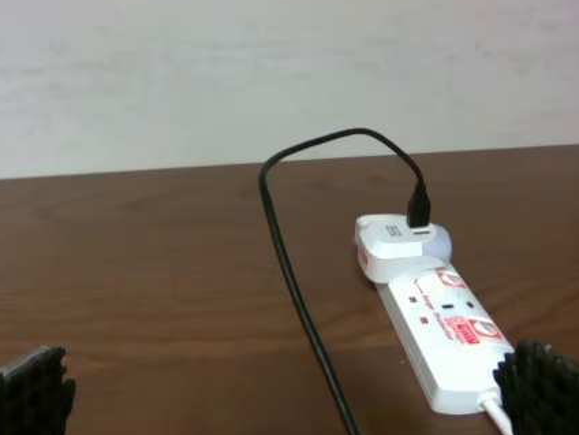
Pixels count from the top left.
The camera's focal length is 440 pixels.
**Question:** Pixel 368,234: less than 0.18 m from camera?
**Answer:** No

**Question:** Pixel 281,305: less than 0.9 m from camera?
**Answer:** Yes

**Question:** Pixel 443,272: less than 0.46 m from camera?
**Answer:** Yes

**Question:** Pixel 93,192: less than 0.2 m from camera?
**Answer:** No

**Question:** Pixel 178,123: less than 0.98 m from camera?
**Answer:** Yes

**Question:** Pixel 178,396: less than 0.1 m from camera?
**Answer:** No

